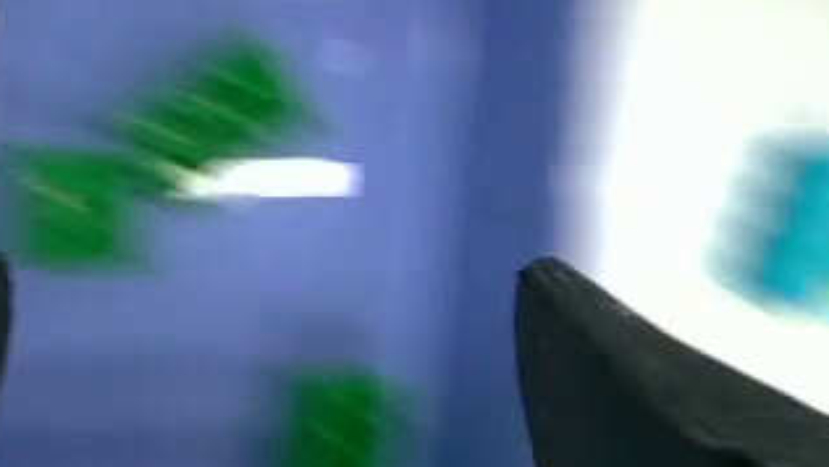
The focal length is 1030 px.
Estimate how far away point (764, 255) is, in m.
0.383
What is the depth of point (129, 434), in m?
0.299
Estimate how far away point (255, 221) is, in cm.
31.2
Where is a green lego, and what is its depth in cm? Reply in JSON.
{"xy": [72, 195], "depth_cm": 27.0}
